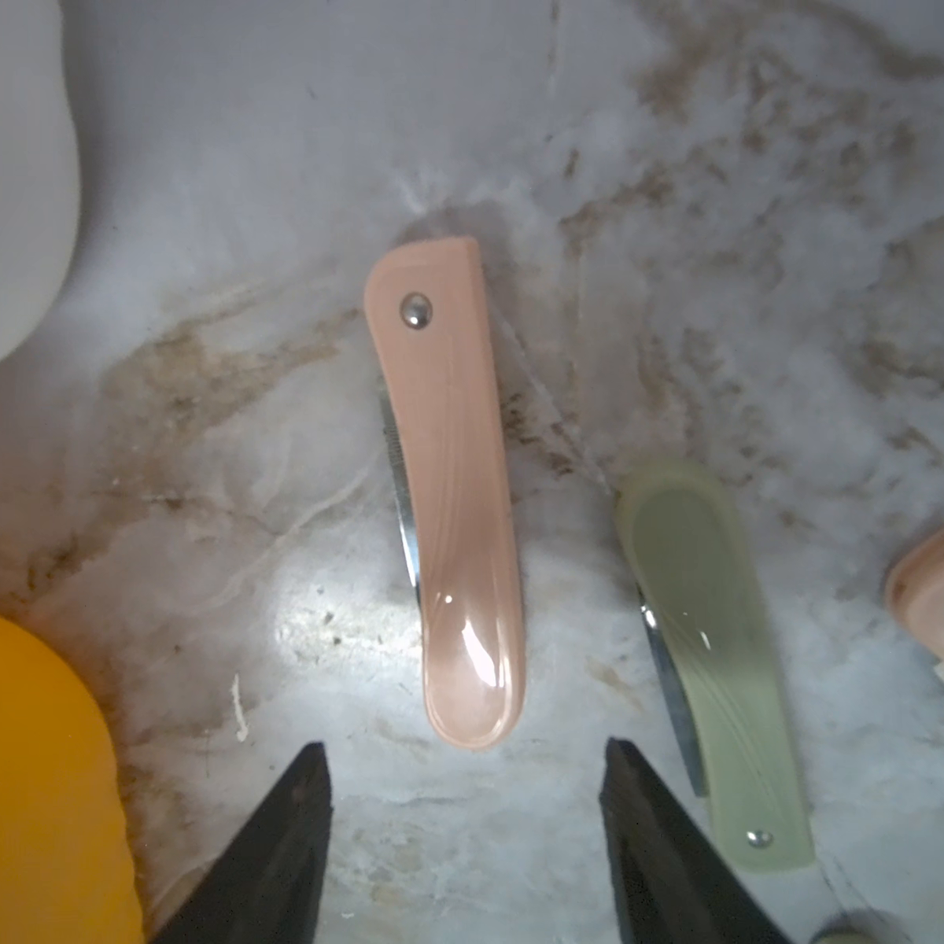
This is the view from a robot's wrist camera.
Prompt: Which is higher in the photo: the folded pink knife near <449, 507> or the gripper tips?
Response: the folded pink knife near <449, 507>

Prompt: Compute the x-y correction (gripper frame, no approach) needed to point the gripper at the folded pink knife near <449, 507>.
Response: 1cm to the left, then 3cm up

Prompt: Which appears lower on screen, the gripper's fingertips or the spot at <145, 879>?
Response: the spot at <145, 879>

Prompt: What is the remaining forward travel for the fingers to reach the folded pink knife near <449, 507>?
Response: approx. 3cm

